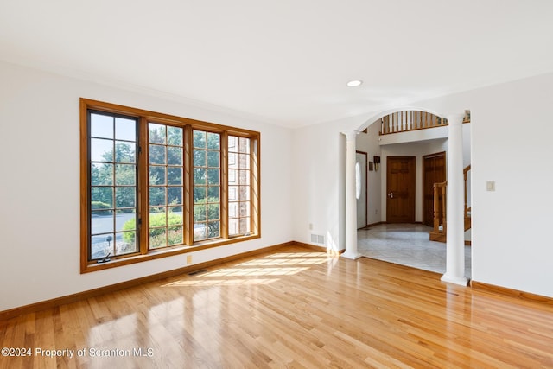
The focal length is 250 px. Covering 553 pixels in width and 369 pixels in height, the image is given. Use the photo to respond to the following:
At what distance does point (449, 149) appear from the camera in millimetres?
3541

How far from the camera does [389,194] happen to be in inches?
324

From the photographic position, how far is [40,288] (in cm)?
268

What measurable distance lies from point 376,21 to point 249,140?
3238 millimetres

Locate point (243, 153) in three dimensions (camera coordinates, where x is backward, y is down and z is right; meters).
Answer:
(-4.79, -0.59, -0.63)

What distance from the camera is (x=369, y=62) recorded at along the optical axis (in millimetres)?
2625

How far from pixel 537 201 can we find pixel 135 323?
14.8ft

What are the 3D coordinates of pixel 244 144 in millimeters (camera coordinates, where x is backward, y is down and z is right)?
(-4836, -765, -607)

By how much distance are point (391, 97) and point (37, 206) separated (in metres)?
4.58

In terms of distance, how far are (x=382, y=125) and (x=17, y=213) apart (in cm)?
841

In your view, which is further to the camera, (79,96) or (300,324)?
(79,96)

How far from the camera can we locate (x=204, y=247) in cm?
400

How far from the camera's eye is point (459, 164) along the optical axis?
346cm

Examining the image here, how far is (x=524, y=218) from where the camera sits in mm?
2918

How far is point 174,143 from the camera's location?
3.83 m

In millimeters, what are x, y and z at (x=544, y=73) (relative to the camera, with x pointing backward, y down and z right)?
(-2809, -1246, 2998)

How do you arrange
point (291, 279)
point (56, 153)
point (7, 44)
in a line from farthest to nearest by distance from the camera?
point (291, 279)
point (56, 153)
point (7, 44)

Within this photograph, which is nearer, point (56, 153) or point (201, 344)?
point (201, 344)

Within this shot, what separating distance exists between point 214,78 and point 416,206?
25.1 ft

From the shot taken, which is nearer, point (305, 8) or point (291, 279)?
point (305, 8)

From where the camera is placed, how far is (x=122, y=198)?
334cm

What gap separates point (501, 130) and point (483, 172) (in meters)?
0.54

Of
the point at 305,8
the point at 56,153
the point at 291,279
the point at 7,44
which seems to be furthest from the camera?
the point at 291,279
